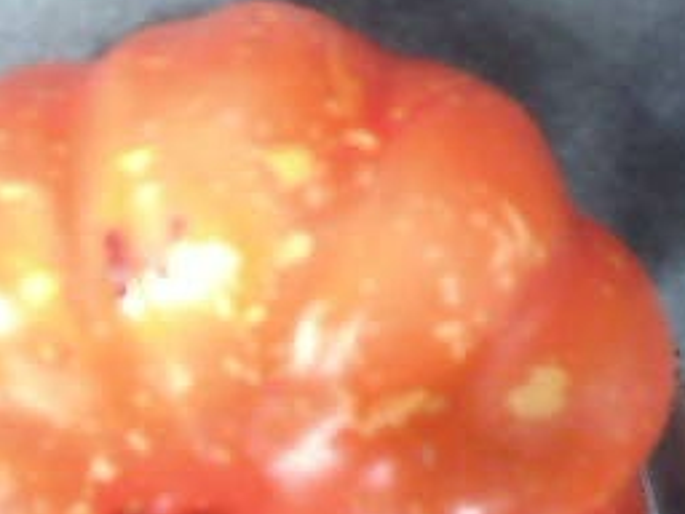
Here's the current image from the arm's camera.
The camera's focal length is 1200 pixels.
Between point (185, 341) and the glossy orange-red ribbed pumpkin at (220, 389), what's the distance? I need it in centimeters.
roughly 0.5 cm
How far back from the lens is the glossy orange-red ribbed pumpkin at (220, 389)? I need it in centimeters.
Its depth is about 9.0 cm.
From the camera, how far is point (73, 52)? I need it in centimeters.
13.6 cm or so.
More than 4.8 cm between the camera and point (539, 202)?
yes
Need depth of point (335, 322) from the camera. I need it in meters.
Roughly 0.090 m.
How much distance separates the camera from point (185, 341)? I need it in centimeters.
8.9 cm.
